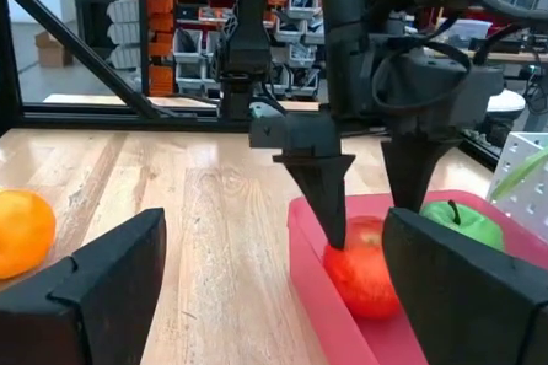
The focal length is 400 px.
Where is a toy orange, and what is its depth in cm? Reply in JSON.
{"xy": [4, 230], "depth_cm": 30.6}
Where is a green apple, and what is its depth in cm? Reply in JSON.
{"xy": [455, 215], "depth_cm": 32.7}
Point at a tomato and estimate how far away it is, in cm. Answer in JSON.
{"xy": [356, 268], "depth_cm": 28.0}
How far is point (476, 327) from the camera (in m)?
0.069
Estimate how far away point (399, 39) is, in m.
0.255
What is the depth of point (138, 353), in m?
0.085
